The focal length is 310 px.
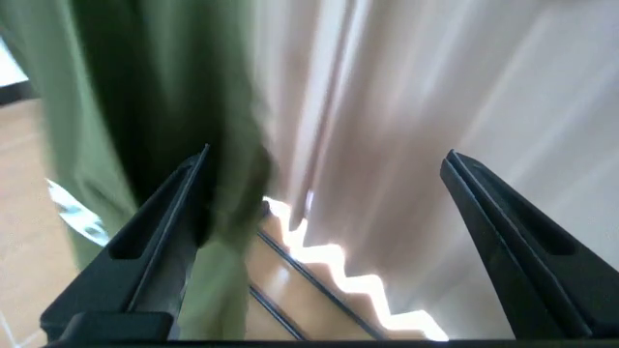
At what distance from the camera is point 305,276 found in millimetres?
1003

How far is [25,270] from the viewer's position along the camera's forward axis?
0.925 m

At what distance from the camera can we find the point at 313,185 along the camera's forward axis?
89.6cm

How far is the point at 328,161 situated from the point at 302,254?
1.332 feet

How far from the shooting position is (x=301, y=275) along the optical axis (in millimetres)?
1006

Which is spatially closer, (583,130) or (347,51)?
(583,130)

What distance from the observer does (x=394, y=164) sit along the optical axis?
668 millimetres

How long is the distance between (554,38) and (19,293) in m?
1.335

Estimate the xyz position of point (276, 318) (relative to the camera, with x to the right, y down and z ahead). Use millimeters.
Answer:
(-90, 419, 910)

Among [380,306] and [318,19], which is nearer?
[318,19]

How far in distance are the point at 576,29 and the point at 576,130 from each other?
13.6 cm

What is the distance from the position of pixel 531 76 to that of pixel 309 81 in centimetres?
38.1

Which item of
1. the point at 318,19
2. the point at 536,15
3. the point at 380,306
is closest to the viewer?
the point at 536,15

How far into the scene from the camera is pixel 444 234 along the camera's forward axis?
26.44 inches

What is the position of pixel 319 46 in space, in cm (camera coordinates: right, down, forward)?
(2.4, -24.4, 59.8)

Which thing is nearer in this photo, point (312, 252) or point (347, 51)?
point (347, 51)

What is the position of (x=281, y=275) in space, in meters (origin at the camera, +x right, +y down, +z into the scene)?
(-0.080, 0.324, 1.000)

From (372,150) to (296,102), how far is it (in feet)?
0.638

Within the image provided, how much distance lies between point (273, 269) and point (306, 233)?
0.162m

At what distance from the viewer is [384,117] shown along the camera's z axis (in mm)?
621

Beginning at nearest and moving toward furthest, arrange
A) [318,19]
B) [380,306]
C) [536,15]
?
[536,15]
[318,19]
[380,306]

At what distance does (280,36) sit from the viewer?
61.5cm

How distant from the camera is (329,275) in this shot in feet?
3.329
